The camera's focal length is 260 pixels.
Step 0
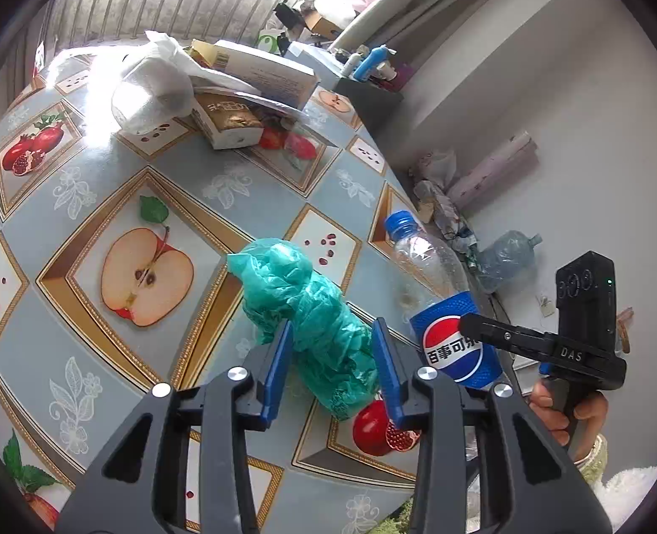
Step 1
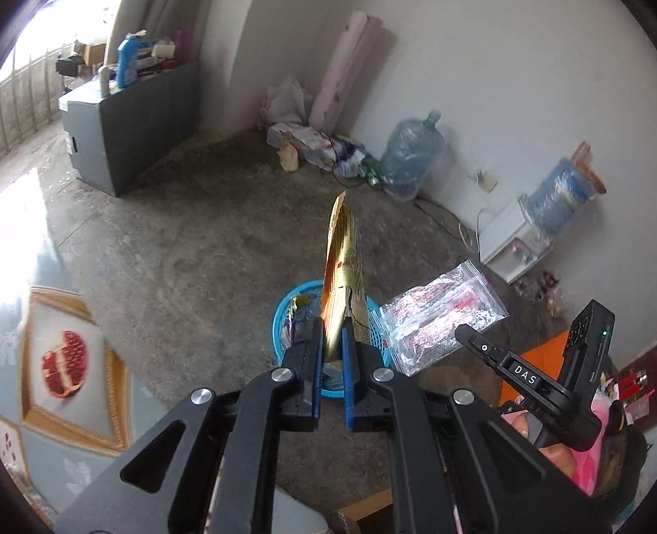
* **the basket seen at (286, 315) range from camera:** 48 centimetres
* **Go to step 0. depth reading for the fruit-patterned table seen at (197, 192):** 18 centimetres
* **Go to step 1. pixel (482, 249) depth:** 125 centimetres
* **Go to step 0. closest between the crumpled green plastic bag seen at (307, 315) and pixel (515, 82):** the crumpled green plastic bag seen at (307, 315)
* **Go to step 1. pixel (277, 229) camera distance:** 88 centimetres
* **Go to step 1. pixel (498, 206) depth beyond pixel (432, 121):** 20 centimetres
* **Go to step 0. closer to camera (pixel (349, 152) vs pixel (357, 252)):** pixel (357, 252)
